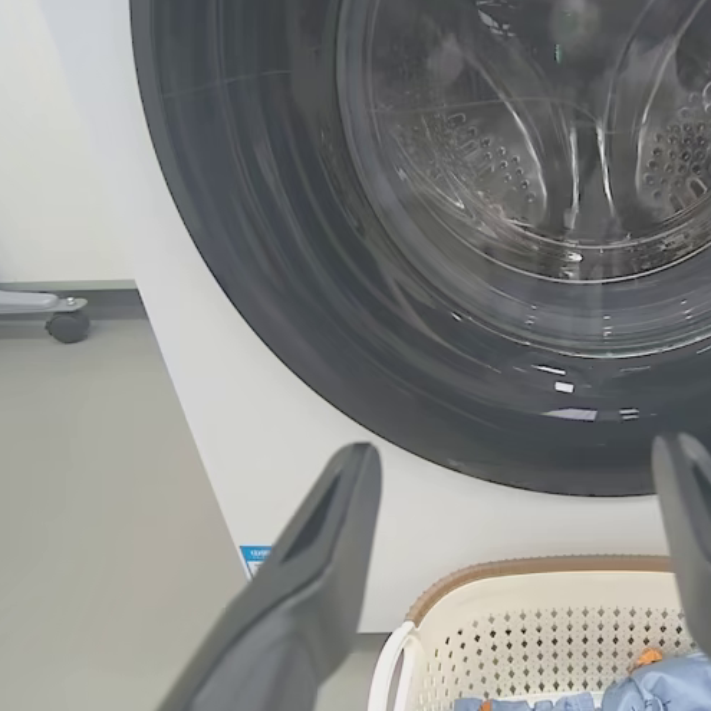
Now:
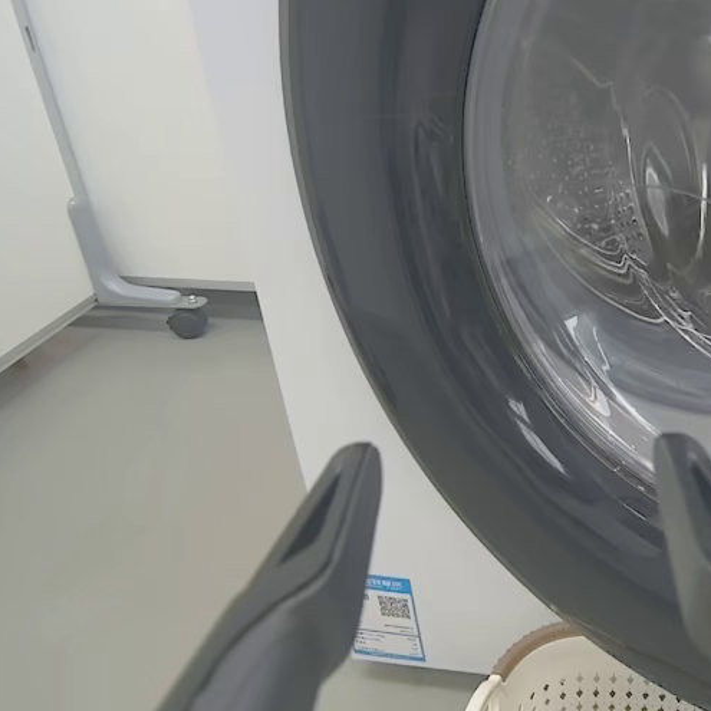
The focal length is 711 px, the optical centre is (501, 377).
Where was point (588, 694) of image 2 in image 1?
[501, 634]
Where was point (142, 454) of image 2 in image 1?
[33, 464]
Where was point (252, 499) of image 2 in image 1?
[154, 496]
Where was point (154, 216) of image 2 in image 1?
[21, 218]
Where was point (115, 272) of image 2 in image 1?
out of view
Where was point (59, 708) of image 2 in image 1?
out of view
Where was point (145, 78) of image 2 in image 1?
out of view
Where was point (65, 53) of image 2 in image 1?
out of view
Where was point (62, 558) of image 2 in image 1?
out of view
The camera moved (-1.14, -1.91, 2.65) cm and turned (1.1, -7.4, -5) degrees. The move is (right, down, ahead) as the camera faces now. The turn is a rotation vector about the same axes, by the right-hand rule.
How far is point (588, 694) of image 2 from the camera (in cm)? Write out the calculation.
Same point in image 1: (501, 634)
Lens distortion: small
Corrected for the turn = (501, 634) rotated by (-1.1, 7.4, 5) degrees = (570, 654)
Shift in y = 654 - 694 = -40 px
Pixels from centre = 654 - 377 = 277 px
Depth = (focal length · move down - pixels from centre · move ahead) / shift = (711 · (-1.91) - 277 · 2.65) / (-40) = (-1358.01 - 734.05) / (-40) = -2092.06 / (-40) = 52.3 cm
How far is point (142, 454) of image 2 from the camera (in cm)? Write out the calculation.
Same point in image 1: (33, 464)
Lens distortion: too large to triangulate
Depth by eye ≈ 91.0 cm
